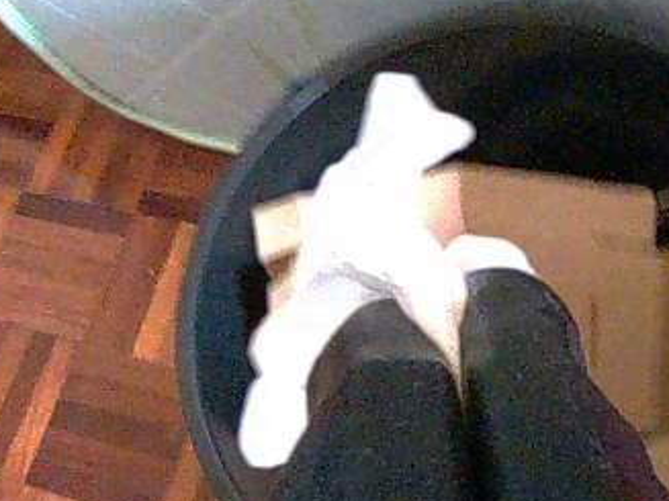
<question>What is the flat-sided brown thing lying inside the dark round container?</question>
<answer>It is a piece of cardboard, which looks like a box.</answer>
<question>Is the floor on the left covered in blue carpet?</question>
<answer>No, it's brown wooden parquet.</answer>
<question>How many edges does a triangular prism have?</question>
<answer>Nine edges.</answer>
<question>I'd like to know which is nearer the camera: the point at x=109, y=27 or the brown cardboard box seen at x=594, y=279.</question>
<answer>the brown cardboard box seen at x=594, y=279</answer>
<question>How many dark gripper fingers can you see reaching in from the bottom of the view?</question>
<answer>Two fingers.</answer>
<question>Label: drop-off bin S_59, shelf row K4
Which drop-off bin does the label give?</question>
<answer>Bin S_59.</answer>
